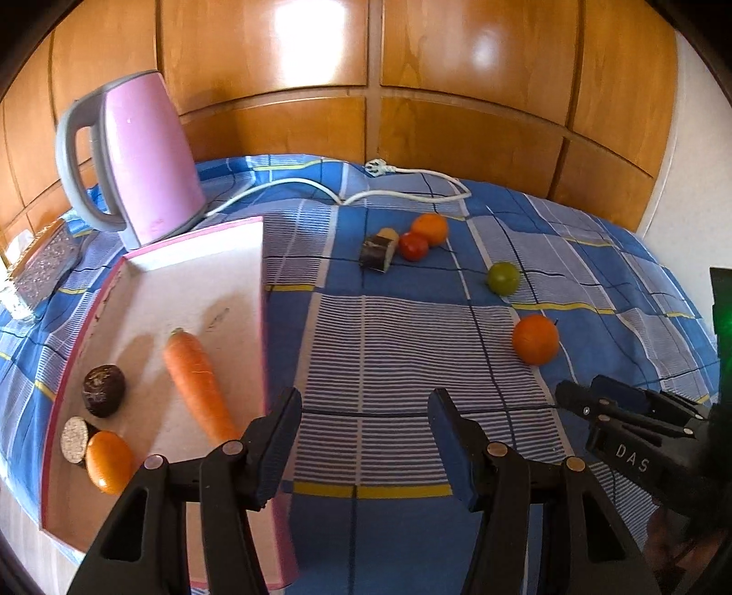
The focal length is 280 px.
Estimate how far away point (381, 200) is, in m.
0.330
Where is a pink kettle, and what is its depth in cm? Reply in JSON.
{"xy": [143, 174], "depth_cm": 22.2}
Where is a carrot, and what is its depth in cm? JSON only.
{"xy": [186, 360], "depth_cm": 14.6}
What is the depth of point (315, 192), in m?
0.383
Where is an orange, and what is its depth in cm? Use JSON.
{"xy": [430, 226], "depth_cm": 27.6}
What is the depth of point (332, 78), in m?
0.325
